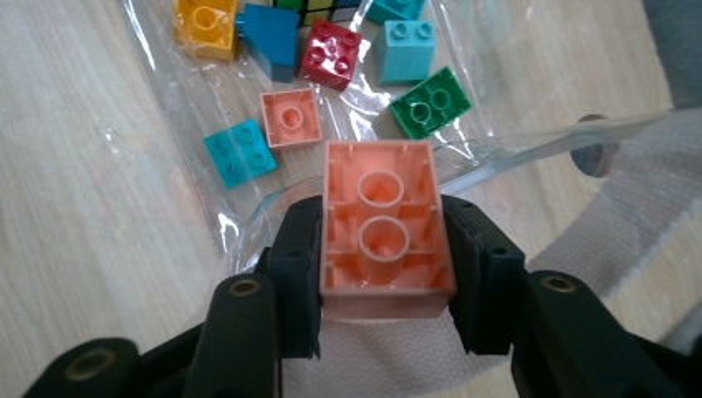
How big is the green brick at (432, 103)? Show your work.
Actual size ≈ 4.5 cm
Edge pixels: (400, 124), (459, 87)
Size in pixels = sqrt((459 - 400)^2 + (124 - 87)^2) = 70 px
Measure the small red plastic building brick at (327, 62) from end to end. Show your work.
Actual size ≈ 3.5 cm
Edge pixels: (321, 83), (339, 27)
Size in pixels = sqrt((339 - 321)^2 + (83 - 27)^2) = 59 px
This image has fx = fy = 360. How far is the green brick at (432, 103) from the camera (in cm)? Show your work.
Distance from the camera = focal length * actual size / size in pixels = 360 * 4.5 / 70 = 23.1 cm
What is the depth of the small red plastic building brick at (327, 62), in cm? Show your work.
Distance from the camera = focal length * actual size / size in pixels = 360 * 3.5 / 59 = 21.4 cm
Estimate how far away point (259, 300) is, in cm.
6.2
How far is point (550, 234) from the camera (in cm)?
27.4
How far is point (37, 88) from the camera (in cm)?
20.3
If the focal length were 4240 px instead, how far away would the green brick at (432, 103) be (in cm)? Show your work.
Distance from the camera = focal length * actual size / size in pixels = 4240 * 4.5 / 70 = 272.6 cm
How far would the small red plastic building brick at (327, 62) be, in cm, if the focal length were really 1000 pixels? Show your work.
Distance from the camera = focal length * actual size / size in pixels = 1000 * 3.5 / 59 = 59.3 cm
